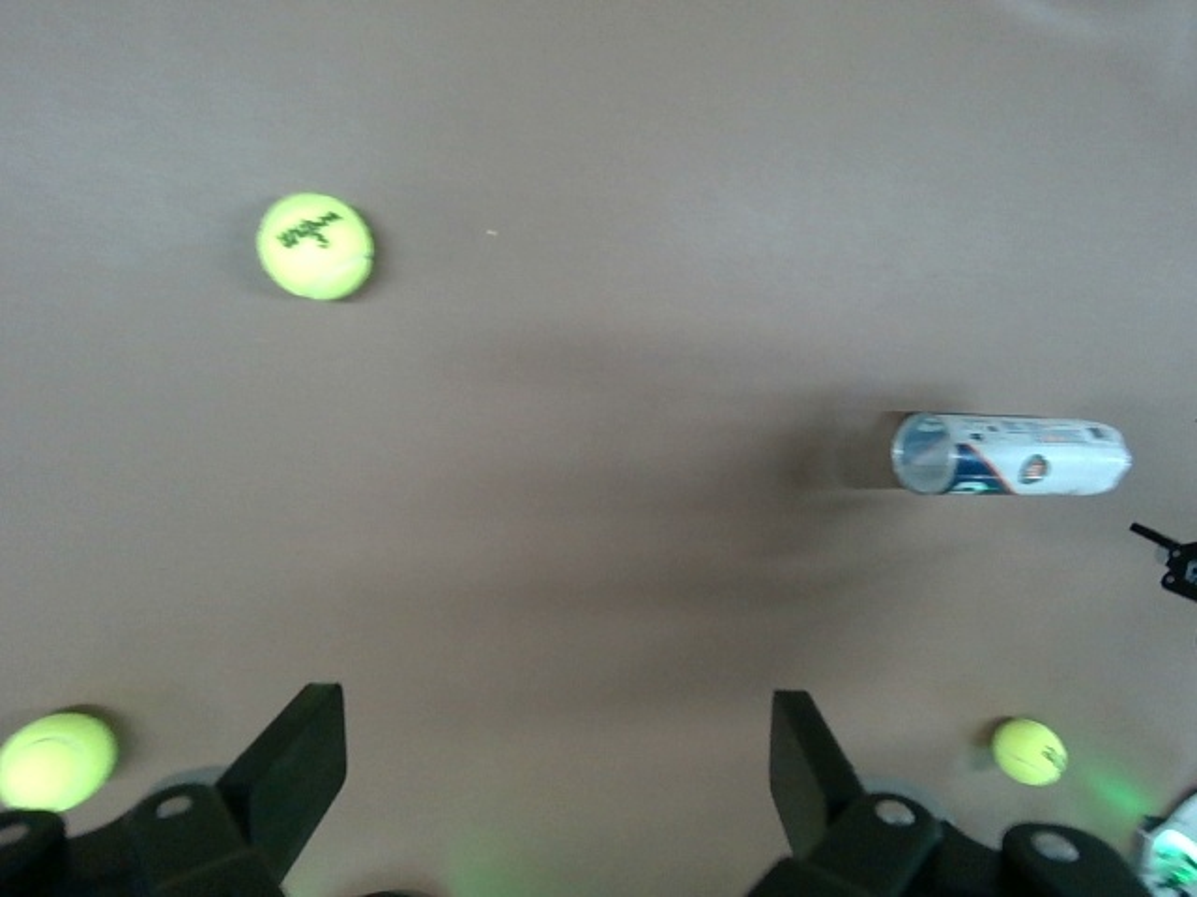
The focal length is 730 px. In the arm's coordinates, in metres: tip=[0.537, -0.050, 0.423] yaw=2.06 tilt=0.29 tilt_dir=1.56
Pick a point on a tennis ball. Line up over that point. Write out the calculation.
Tennis ball: at (313, 242)
Going straight down, the gripper lands at: (451, 419)
Error right in the image ≈ -0.082 m
Error up in the image ≈ 0.130 m
Image right, in the arm's axes = (cos(yaw), sin(yaw)) = (cos(2.06), sin(2.06)) = (-0.470, 0.883)
Image up, in the arm's axes = (-sin(yaw), cos(yaw)) = (-0.883, -0.470)
Move = error right · image right + error up · image up = -0.082 · (-0.470, 0.883) + 0.130 · (-0.883, -0.470) = (-0.076, -0.134) m
Target = tip + move = (0.537, -0.050) + (-0.076, -0.134) = (0.461, -0.184) m
Length of the move = √((-0.076)² + (-0.134)²) = 0.154 m
Lined up before moving (within 0.02 m)? 0.154 ≥ 0.02, so no
